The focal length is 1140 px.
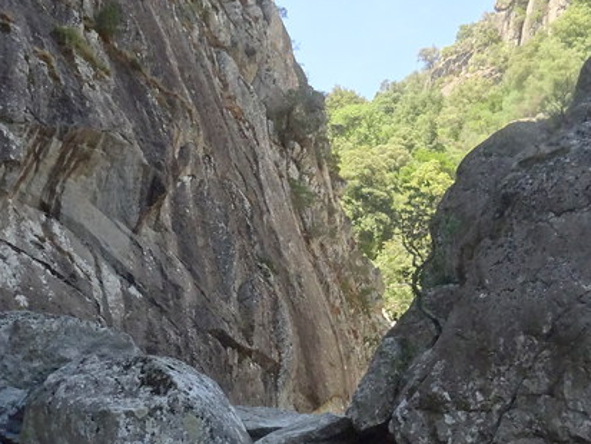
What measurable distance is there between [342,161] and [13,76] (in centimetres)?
3665

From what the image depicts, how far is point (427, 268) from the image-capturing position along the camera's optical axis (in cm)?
1491

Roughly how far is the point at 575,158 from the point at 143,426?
18.7ft

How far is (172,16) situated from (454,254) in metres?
18.6

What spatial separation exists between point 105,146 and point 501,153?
38.0ft

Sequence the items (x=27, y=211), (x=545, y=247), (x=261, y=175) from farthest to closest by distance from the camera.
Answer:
(x=261, y=175)
(x=27, y=211)
(x=545, y=247)

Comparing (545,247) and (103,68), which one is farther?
(103,68)

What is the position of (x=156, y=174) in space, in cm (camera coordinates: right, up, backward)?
(-318, 107, -2651)

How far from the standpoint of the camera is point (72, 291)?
76.5 feet

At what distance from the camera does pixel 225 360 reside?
91.5 ft

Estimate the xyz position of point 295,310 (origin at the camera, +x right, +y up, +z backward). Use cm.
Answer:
(0, -260, -3354)

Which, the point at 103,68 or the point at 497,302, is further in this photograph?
the point at 103,68

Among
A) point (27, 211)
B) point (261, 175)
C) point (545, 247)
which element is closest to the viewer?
point (545, 247)

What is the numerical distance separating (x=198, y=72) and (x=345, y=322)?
40.8ft

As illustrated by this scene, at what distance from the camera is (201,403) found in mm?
12981

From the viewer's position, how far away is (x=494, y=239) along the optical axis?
43.7 ft

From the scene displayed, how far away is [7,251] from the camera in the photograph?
22.5 meters

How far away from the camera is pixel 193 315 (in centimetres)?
2698

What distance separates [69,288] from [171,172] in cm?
505

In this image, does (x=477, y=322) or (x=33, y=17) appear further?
(x=33, y=17)

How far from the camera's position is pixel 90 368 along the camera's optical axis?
13471 mm

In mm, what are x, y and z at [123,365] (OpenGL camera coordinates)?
(-2011, -1686, -13320)

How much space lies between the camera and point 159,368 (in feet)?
43.2
